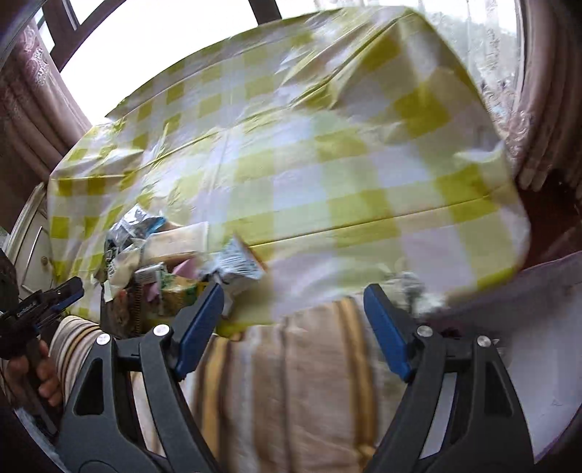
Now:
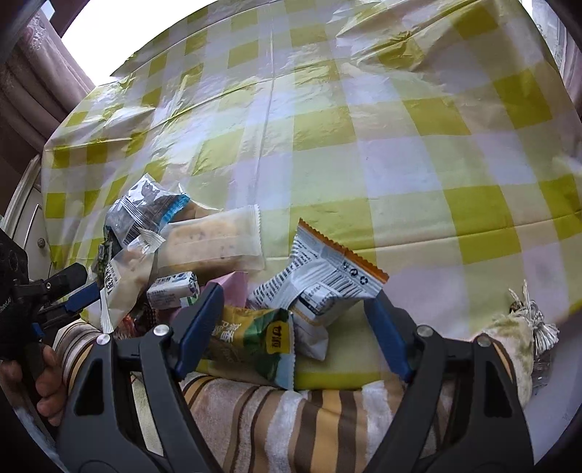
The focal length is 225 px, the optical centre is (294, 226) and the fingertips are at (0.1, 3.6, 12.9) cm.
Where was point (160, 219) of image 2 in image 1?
[146, 232]
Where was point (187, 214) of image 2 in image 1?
[163, 228]
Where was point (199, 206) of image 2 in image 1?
[172, 224]
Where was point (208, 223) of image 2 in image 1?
[176, 233]
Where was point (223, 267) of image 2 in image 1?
[182, 258]
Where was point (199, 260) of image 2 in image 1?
[168, 254]
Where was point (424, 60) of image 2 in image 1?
[339, 98]
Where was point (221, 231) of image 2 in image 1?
[183, 237]
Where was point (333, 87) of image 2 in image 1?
[268, 133]
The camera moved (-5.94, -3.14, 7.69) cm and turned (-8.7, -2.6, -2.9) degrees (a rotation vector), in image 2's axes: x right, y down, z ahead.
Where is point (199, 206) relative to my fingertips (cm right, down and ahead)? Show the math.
Match in image 1: (172, 224)
Lens distortion: noticeable, but triangulation still works here
Corrected for the turn = (172, 224) rotated by (8.7, 2.6, 2.9) degrees = (184, 184)
Disparity in y = 184 − 206 = -22 px
Pixels from centre = 184 − 226 = -42 px
Depth = (focal length × move down − pixels from centre × move ahead) ÷ disparity = (225 × (-3.14) − (-42) × 7.69) ÷ (-22) = (-706.5 − (-322.98)) ÷ (-22) = -383.52 ÷ (-22) = 17.4 cm
Right of the camera ≈ -7.9 cm
Down from the camera ≈ -1.7 cm
Offset = (right, down, depth) − fingertips = (-7.9, -1.7, 17.4) − (0.1, 3.6, 12.9) = (-8.0, -5.3, 4.5) cm
Between the fingers? no
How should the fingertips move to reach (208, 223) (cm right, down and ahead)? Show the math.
Match in image 1: (176, 233)
Lens distortion: noticeable, but triangulation still works here
Corrected for the turn = (176, 233) rotated by (8.7, 2.6, 2.9) degrees = (188, 193)
Disparity in y = 193 − 223 = -30 px
Pixels from centre = 193 − 226 = -33 px
Depth = (focal length × move down − pixels from centre × move ahead) ÷ disparity = (225 × (-3.14) − (-33) × 7.69) ÷ (-30) = (-706.5 − (-253.77)) ÷ (-30) = -452.73 ÷ (-30) = 15.1 cm
Right of the camera ≈ -6.1 cm
Down from the camera ≈ -0.2 cm
Offset = (right, down, depth) − fingertips = (-6.1, -0.2, 15.1) − (0.1, 3.6, 12.9) = (-6.2, -3.8, 2.2) cm
Between the fingers? no
